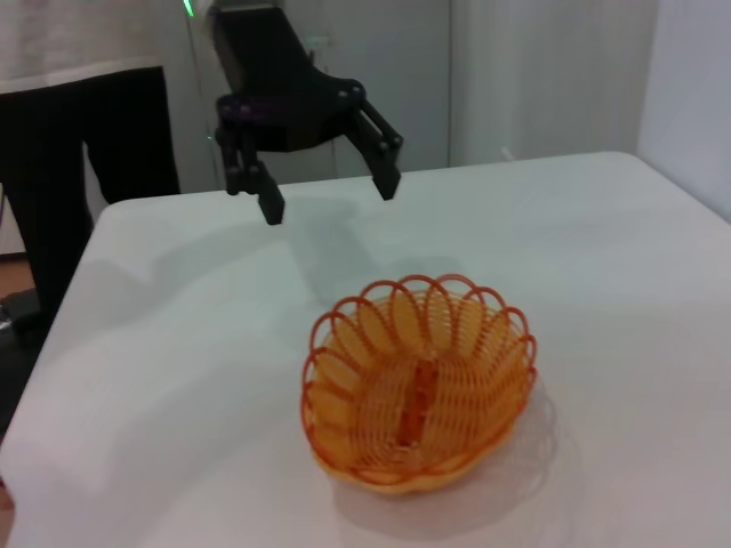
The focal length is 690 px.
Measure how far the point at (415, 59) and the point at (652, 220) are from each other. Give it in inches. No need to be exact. About 43 inches apart.
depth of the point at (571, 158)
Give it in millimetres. Looks like 824 millimetres.
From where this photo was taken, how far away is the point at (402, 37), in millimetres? About 1620 millimetres.
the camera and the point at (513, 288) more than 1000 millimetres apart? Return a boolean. false
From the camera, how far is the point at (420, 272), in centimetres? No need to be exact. The point at (420, 272) sits about 60 centimetres away.
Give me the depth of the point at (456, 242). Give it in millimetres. The camera is 646 millimetres from the point at (456, 242).
